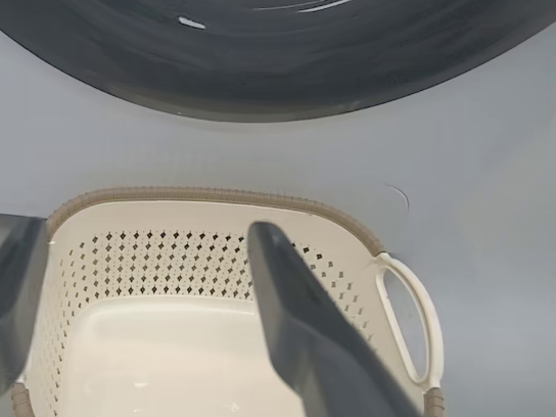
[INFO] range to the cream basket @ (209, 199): 41.0 cm
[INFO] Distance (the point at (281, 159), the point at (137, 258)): 15.3 cm
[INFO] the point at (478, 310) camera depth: 61.0 cm
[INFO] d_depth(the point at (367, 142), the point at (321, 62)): 11.4 cm
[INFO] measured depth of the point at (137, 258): 43.7 cm
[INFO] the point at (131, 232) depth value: 41.2 cm
